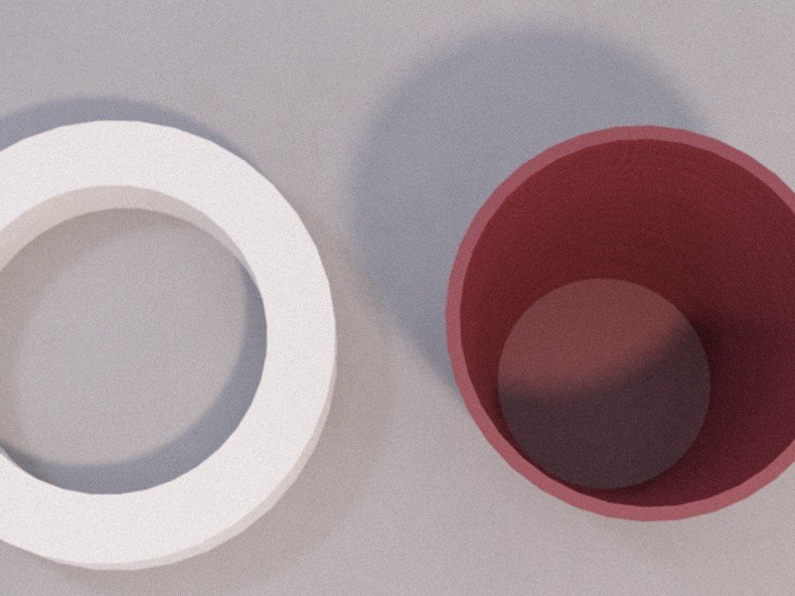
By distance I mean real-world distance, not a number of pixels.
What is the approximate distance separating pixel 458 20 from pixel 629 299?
8.6 cm

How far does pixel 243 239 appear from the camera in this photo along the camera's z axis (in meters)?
0.51

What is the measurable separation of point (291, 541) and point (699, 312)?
116 mm

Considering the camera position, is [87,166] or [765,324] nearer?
[765,324]

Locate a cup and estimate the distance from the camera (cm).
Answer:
(632, 323), 52.3 cm

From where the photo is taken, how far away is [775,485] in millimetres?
520

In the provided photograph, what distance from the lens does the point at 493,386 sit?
0.51 metres

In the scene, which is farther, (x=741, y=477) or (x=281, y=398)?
(x=281, y=398)

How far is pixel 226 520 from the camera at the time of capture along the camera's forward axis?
0.49 metres

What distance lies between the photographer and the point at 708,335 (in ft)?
1.69

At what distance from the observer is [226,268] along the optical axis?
0.53 meters

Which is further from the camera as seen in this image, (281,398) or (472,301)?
(281,398)

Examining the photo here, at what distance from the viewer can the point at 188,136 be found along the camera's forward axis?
511 mm

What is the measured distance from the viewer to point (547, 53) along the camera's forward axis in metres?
0.54

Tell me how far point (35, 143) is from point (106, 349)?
55mm

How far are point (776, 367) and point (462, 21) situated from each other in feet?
0.44

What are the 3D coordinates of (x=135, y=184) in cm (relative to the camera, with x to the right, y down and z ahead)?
(-6.4, -2.8, 50.9)

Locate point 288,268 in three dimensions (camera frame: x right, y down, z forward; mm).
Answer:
(-26, -7, 505)
